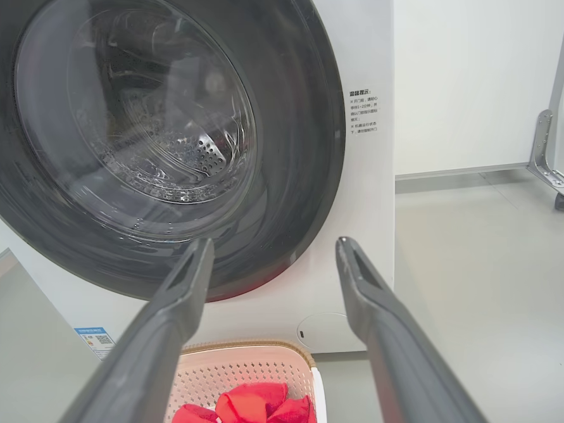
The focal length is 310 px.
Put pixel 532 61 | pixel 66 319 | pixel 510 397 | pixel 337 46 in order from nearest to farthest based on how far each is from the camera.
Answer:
pixel 337 46
pixel 510 397
pixel 66 319
pixel 532 61

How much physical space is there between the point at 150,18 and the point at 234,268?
12.28 inches

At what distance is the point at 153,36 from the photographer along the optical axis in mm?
362

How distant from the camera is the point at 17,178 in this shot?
41.9 cm

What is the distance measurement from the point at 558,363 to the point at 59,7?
33.40 inches

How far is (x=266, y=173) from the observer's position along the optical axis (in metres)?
0.391

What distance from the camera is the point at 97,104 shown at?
1.379ft

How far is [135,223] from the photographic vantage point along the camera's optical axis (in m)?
0.462

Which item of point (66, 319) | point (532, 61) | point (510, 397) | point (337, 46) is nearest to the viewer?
point (337, 46)

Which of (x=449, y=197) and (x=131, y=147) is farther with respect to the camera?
(x=449, y=197)

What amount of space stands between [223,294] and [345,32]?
370 millimetres

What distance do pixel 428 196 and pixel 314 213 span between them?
0.795 metres

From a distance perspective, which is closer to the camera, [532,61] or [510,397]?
[510,397]

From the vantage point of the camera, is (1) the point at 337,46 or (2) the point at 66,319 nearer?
(1) the point at 337,46

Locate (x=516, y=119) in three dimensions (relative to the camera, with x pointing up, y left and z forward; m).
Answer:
(0.264, -0.674, 0.893)

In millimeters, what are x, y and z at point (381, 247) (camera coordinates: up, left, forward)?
(-52, -145, 446)

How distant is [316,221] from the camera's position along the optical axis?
400 millimetres

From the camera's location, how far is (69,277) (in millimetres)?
514

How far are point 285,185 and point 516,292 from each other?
581mm

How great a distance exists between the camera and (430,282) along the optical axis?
27.76 inches

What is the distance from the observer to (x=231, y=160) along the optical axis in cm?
43.1

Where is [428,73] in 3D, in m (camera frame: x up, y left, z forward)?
(0.370, -0.395, 0.856)

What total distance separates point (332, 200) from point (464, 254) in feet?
1.832
